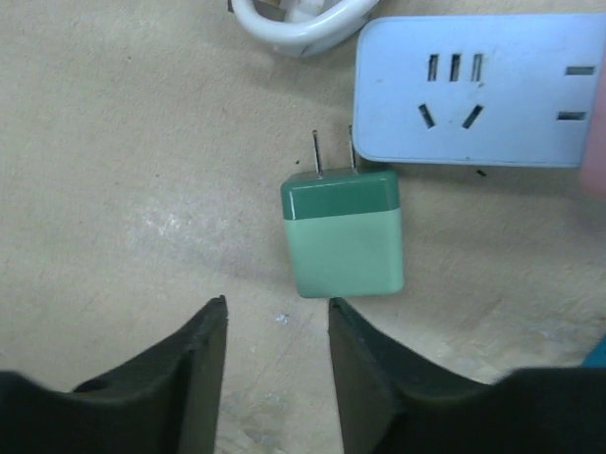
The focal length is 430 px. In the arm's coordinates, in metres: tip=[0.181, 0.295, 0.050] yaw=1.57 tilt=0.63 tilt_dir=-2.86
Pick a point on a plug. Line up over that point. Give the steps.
Plug: at (341, 202)
Going straight down, the gripper lands at: (297, 281)
Gap right in the picture ≈ 0.019 m
Gap up in the picture ≈ 0.039 m
Picture right, in the arm's axes = (cos(yaw), sin(yaw)) = (cos(1.57), sin(1.57)) = (0.001, 1.000)
Picture up, in the arm's axes = (-sin(yaw), cos(yaw)) = (-1.000, 0.001)
Move = gap right × picture right + gap up × picture up = 0.019 × (0.001, 1.000) + 0.039 × (-1.000, 0.001) = (-0.039, 0.019) m
Goal = tip + move = (0.181, 0.295) + (-0.039, 0.019) = (0.142, 0.314) m
Length of the move = √((-0.039)² + 0.019²) = 0.043 m
Lined up before moving (within 0.02 m)? 0.043 ≥ 0.02, so no
